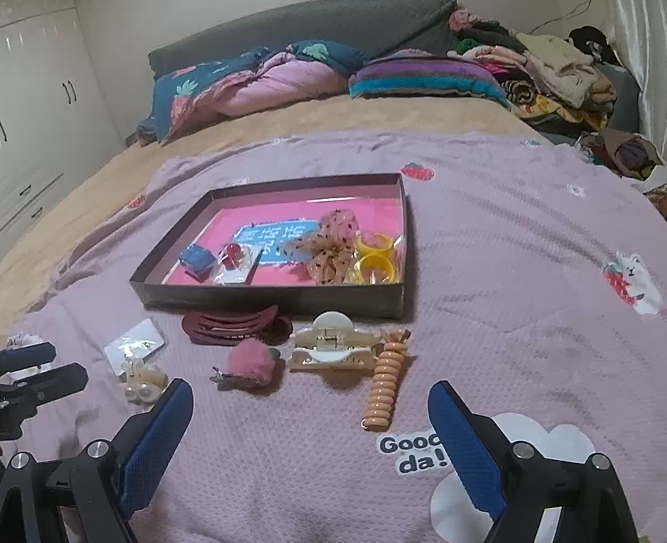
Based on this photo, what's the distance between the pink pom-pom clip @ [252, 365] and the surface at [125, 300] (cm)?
25.0 centimeters
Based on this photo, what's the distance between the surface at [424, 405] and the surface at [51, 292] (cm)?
62.1 centimeters
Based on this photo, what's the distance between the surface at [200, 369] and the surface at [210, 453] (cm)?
8.3 centimeters
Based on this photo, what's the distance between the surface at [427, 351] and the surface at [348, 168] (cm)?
38.1 centimeters
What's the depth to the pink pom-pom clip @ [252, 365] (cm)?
22.2 centimeters
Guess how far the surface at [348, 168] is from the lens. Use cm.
52.8 centimeters
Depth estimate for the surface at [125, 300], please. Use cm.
34.7 centimeters
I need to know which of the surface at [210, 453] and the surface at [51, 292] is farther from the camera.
the surface at [51, 292]
